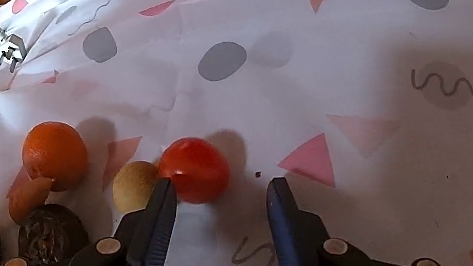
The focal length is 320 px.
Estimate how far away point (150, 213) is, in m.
0.094
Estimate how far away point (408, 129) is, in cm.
12.4
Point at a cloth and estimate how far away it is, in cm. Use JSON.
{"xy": [426, 56], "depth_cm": 14.2}
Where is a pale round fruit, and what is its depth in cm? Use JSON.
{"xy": [134, 182], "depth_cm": 13.3}
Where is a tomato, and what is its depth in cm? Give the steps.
Position in the image: (191, 163)
Endpoints: (172, 143), (217, 196)
Span in pixels = √((217 - 172)² + (196 - 143)²) = 70 px
Real span ≈ 3.0 cm
Distance = focal length · real span / span in pixels = 320 · 3.0 / 70 = 13.7 cm
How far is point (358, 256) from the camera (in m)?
0.069
